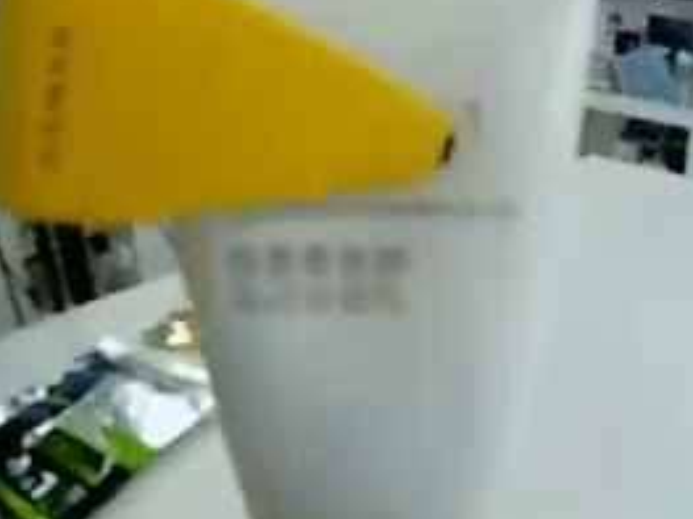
* **est. distance the green packet at (67,457) to the white tube at (364,309):** 235 mm
* **depth reading for the green packet at (67,457):** 232 mm
* **the white tube at (364,309) depth value:** 65 mm
* **the point at (488,470) distance from lens:** 78 mm
* **depth reading for the point at (478,341):** 67 mm
